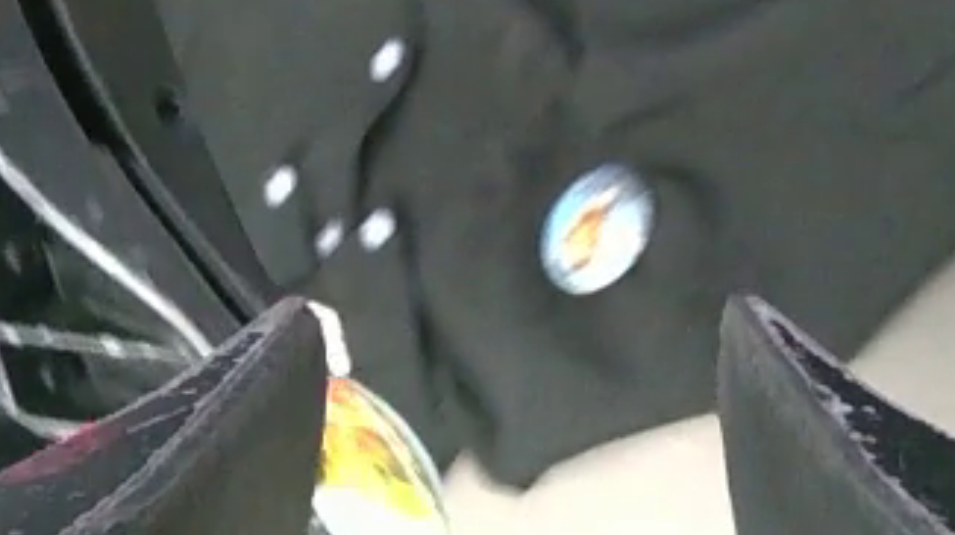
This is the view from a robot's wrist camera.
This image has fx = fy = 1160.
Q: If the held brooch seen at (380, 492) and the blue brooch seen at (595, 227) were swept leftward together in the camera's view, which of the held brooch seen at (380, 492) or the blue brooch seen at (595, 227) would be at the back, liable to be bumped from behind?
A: The blue brooch.
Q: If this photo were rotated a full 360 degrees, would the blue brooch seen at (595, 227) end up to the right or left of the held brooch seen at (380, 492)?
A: Right.
